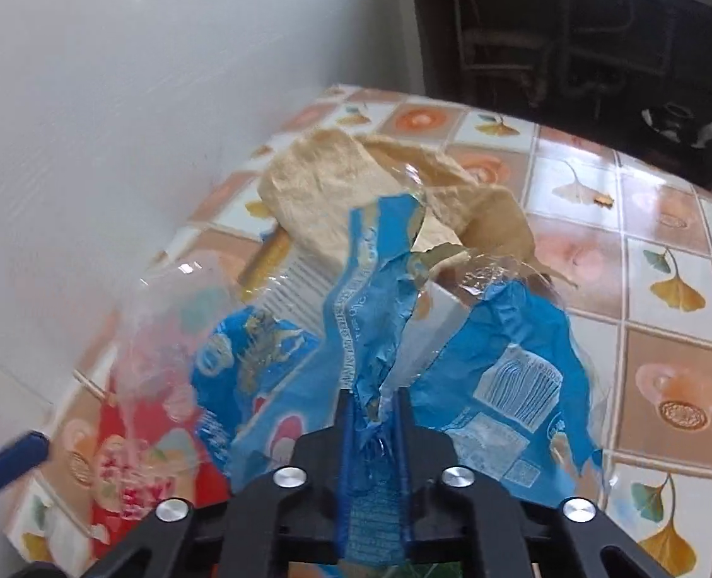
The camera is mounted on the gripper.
Q1. How far does the point at <589, 51> lie from the point of view of this shot (m)? Format: JSON
A1. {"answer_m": 0.920}

Q2. Give the depth of the point at <101, 219> relative to the camera. Give it in m. Format: JSON
A2. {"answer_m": 0.361}

Q3. Please estimate how far the point at <59, 237> lies from the point at <536, 385>. Give it in m. Format: JSON
A3. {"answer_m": 0.432}

Q4. What distance is the point at <267, 19> from the camera at (m)? Format: JSON
A4. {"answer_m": 0.497}

Q5. Is distance camera to the point at <59, 237> smaller than 0.5 m? Format: JSON
A5. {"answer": true}

